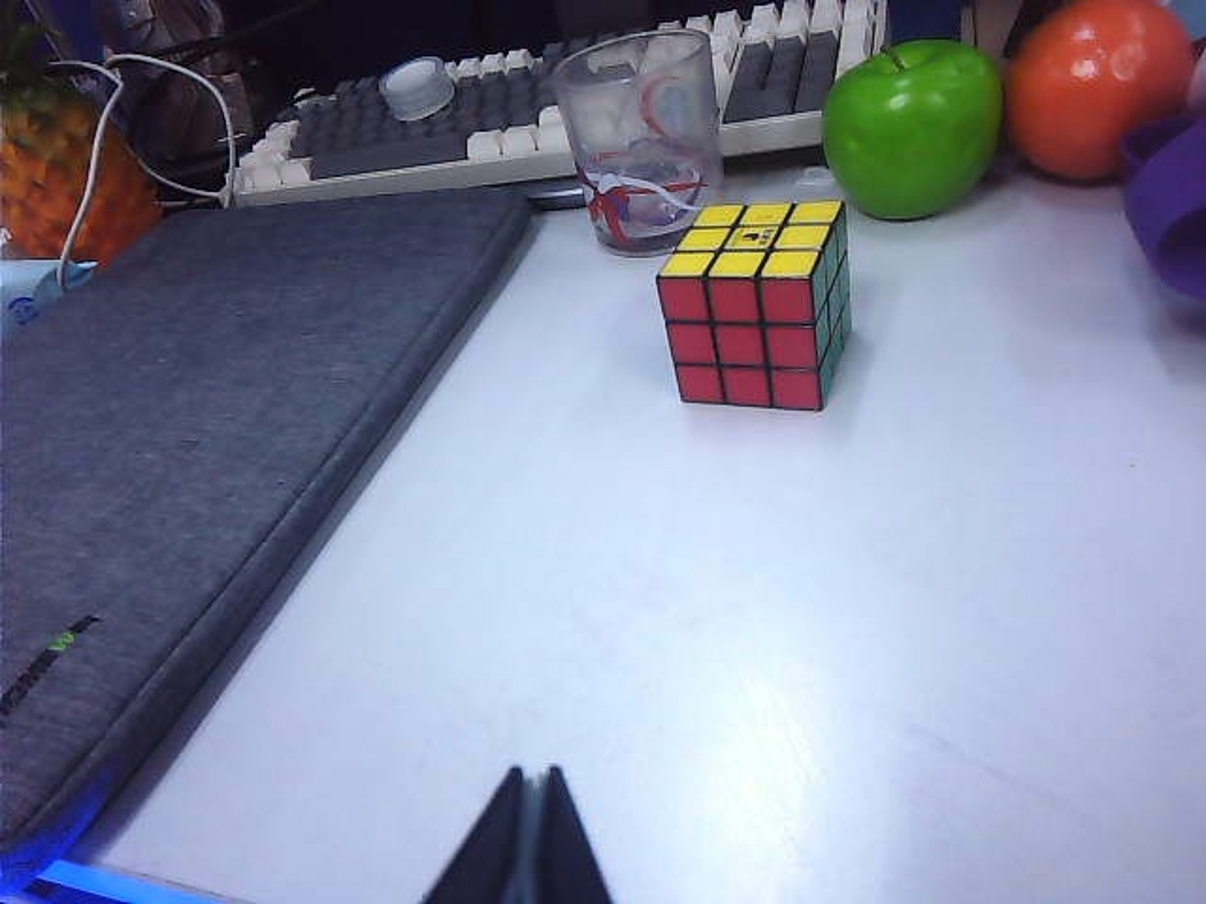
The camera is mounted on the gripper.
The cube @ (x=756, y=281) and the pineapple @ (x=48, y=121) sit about 51.6 cm from each other.
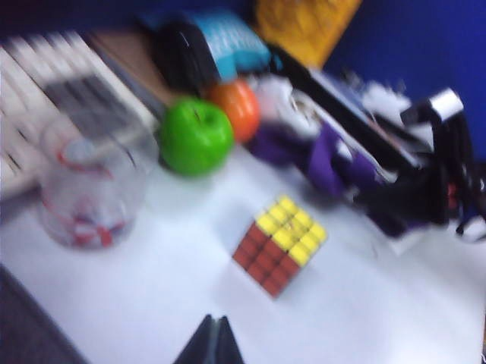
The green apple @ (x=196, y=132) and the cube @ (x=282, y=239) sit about 13.9 cm from each other.
